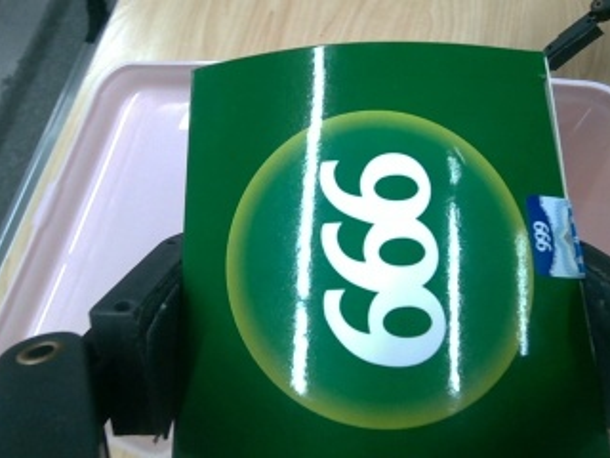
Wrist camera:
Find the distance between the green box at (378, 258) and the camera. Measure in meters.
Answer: The green box at (378, 258) sits 0.072 m from the camera.
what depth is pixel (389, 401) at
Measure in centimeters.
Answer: Pixel (389, 401) lies at roughly 6.9 cm from the camera.
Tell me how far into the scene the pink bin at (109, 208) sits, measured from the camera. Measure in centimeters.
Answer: In this image, the depth of the pink bin at (109, 208) is roughly 28.3 cm.
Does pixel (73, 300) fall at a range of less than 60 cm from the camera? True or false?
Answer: true
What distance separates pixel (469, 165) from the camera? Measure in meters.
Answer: Seen from the camera, pixel (469, 165) lies at a depth of 0.075 m.
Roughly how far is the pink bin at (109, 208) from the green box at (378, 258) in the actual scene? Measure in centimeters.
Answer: A string stretched from the pink bin at (109, 208) to the green box at (378, 258) would measure 25.6 cm.
